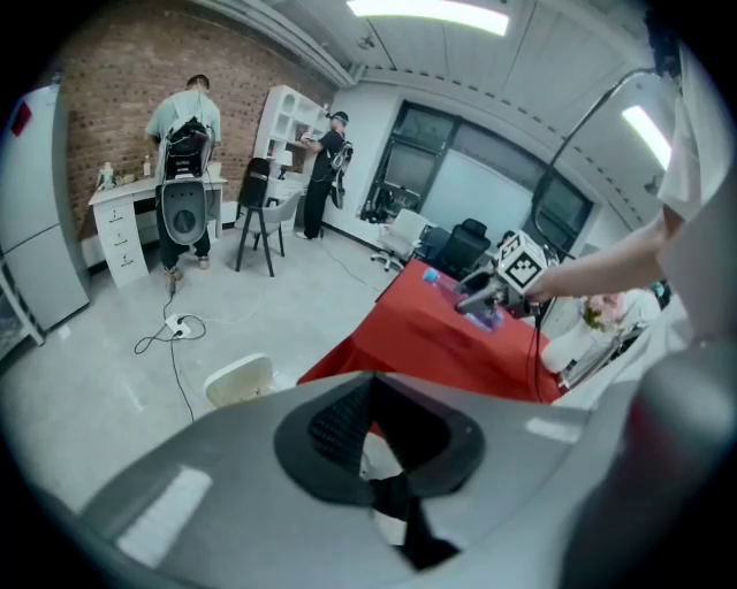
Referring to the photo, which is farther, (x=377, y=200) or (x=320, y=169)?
(x=377, y=200)

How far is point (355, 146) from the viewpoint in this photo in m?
2.388

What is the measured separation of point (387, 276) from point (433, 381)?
2.110m

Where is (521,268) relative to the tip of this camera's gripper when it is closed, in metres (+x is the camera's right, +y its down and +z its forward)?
(0.244, -0.082, 0.132)

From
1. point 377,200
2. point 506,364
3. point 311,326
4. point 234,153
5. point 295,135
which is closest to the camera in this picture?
point 506,364

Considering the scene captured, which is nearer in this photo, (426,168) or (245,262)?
(245,262)

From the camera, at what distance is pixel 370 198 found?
2.950 m

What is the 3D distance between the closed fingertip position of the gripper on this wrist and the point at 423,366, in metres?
0.230

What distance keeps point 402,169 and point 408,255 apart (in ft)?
5.090

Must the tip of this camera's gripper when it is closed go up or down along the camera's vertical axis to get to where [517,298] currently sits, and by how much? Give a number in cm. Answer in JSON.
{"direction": "up", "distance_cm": 2.8}

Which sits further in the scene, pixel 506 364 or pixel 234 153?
pixel 234 153

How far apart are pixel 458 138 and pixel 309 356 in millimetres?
3517

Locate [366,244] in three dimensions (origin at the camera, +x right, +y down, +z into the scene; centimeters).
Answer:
(-10.3, -72.8, 302.9)

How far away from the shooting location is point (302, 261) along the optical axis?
6.269 feet

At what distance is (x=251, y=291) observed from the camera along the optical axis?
1267mm

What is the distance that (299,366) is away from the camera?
959 millimetres

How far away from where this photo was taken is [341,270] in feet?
6.739

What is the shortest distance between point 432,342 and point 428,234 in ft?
7.974

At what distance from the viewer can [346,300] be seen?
163.4 centimetres

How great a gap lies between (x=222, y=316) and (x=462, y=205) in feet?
10.881

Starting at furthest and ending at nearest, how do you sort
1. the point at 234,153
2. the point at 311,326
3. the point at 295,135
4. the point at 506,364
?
the point at 295,135, the point at 234,153, the point at 311,326, the point at 506,364

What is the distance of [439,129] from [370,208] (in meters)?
1.826

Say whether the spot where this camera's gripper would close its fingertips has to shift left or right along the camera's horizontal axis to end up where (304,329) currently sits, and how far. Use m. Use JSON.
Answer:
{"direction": "left", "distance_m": 0.502}

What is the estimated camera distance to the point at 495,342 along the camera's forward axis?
45.8 centimetres

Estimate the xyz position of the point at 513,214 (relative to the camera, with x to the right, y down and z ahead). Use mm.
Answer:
(2286, -1156, 2261)

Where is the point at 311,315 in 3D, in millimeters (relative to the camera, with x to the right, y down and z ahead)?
(-487, 243, 1330)

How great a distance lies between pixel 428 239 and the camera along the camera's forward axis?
2.463 m
